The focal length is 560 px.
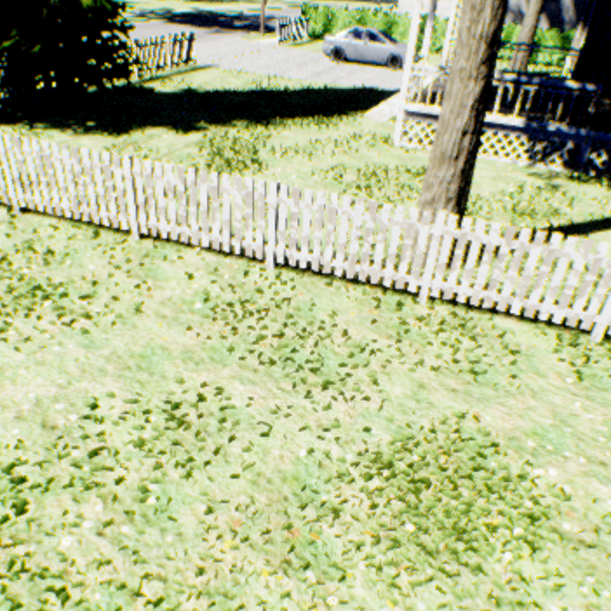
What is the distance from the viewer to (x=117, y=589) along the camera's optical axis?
403cm

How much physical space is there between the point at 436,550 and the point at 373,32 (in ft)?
100

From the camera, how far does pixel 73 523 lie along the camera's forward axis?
452 centimetres

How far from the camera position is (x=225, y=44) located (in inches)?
1386

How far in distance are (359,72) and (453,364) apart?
83.4 ft

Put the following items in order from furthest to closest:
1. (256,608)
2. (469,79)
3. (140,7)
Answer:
1. (140,7)
2. (469,79)
3. (256,608)

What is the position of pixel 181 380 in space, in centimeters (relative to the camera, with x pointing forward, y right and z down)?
(644, -145, 91)

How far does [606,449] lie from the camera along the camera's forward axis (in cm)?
598

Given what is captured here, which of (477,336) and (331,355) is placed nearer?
(331,355)

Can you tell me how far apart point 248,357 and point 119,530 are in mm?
2929

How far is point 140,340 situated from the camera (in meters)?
7.21

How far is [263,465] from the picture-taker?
5372mm

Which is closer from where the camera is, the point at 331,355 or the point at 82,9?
the point at 331,355

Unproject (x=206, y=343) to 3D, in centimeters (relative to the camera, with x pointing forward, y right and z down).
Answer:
(722, -129, 54)

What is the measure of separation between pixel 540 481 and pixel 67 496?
182 inches

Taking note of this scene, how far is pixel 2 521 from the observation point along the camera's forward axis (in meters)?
4.49

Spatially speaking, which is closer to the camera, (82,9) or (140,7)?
(82,9)

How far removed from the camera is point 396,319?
8.19 m

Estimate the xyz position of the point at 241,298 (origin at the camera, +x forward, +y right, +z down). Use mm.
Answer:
(8322, -959, -49)

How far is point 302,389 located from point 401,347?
5.61 feet

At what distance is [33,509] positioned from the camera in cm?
468

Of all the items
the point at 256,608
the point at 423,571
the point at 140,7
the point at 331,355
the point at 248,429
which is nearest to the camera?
the point at 256,608

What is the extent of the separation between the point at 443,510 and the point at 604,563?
143 cm
